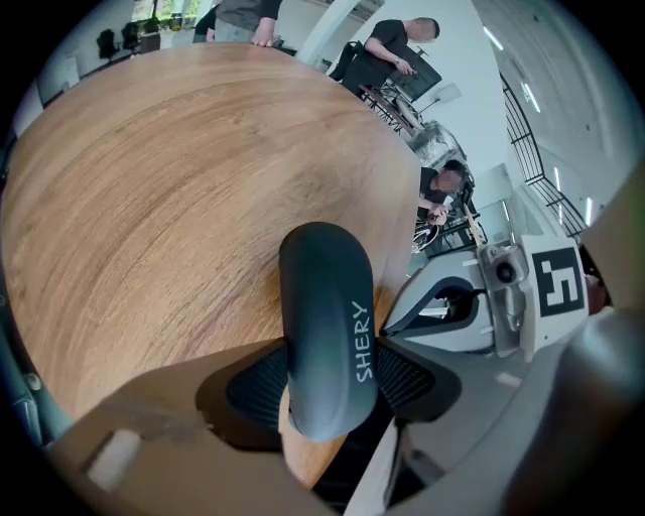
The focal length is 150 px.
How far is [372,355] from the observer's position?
0.250 ft

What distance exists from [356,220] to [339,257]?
12.9 cm

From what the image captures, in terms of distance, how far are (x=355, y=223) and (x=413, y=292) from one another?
0.376 ft

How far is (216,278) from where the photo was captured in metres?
0.10

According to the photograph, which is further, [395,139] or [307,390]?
[395,139]

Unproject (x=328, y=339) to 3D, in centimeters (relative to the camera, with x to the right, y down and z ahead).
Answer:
(0.1, 3.8, 7.1)

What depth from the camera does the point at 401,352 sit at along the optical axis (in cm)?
6.4

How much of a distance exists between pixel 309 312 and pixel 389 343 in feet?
0.16

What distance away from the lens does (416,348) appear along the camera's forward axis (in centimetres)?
6.5

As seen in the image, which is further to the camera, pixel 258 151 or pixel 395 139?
pixel 395 139

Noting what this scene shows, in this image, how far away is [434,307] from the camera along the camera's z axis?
0.447 feet

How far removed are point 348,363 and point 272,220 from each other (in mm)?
131

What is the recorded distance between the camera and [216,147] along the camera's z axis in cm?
12.1

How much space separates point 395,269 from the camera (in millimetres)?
217

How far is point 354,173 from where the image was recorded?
0.23m

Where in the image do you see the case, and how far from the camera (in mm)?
(326, 323), 73 mm

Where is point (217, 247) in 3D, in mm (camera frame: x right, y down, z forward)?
(-88, -12, 108)

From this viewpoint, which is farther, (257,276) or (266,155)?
(266,155)
